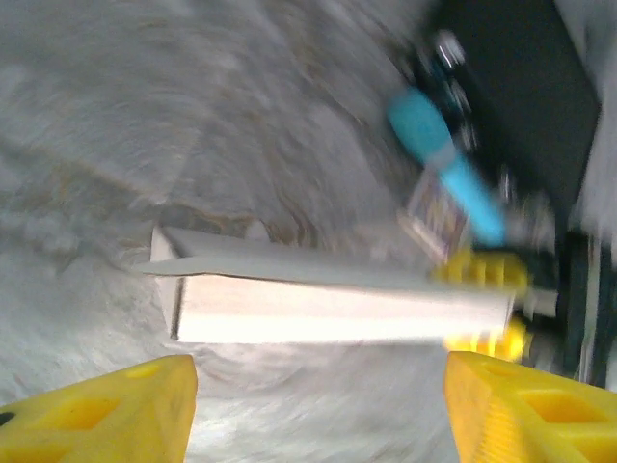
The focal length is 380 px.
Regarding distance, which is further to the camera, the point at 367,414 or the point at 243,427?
the point at 367,414

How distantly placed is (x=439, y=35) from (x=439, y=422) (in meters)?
0.411

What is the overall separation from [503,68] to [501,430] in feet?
1.358

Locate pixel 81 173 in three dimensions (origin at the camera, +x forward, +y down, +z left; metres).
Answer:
(0.235, -0.037, 0.145)

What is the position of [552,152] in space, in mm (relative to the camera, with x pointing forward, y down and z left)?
(448, -95, -287)

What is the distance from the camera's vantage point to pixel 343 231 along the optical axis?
35.1 cm

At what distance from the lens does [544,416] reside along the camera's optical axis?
70 mm

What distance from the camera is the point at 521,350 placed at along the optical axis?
0.228 metres

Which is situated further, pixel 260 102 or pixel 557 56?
pixel 557 56

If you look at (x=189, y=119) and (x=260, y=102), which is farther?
(x=260, y=102)

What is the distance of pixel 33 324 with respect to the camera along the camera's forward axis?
0.221 m

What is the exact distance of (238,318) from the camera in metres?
0.153

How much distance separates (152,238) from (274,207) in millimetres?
97

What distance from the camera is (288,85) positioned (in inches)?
12.52

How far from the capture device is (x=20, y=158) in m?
0.217

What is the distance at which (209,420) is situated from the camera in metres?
0.281

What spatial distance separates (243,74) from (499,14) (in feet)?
0.910
